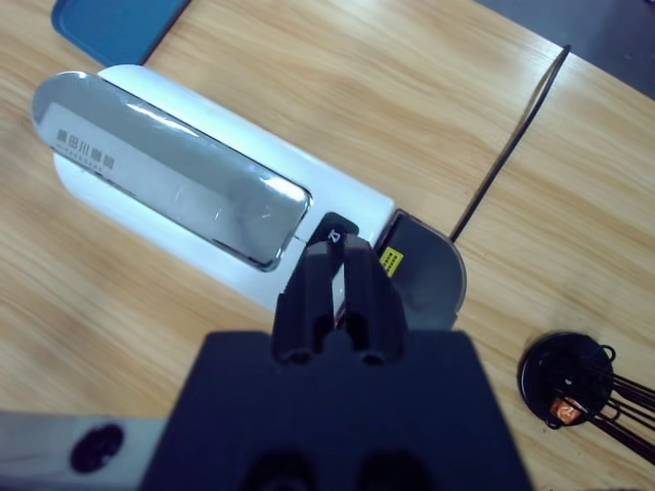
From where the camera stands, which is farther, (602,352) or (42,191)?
(42,191)

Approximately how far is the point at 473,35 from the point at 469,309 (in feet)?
1.127

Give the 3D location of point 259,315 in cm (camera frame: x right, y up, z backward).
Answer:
(-9.6, -7.0, -38.3)

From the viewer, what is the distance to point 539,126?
368mm

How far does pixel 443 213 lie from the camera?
372 mm

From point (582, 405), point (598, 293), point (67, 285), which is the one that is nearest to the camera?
point (582, 405)

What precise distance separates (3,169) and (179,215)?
46.0 cm

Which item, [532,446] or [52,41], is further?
[52,41]

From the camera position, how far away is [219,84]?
0.393 meters

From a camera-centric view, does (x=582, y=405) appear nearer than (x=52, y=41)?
Yes

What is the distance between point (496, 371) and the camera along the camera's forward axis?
367 millimetres

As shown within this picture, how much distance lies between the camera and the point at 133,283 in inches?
15.41

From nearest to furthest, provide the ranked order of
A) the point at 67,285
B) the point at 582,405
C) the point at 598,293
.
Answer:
1. the point at 582,405
2. the point at 598,293
3. the point at 67,285

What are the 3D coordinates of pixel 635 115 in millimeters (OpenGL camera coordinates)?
(370, 180, -361)

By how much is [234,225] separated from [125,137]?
77 millimetres

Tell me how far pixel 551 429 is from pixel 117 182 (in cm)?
49.4

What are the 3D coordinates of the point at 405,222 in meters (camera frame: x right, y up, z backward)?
(0.048, 0.026, -0.207)

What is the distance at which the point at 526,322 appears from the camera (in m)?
0.366

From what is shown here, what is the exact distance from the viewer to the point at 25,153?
0.403 m

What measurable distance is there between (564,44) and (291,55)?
4.213 ft

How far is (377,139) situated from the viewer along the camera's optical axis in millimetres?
381

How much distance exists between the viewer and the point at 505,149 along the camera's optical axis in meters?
0.370

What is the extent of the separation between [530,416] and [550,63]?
435 millimetres
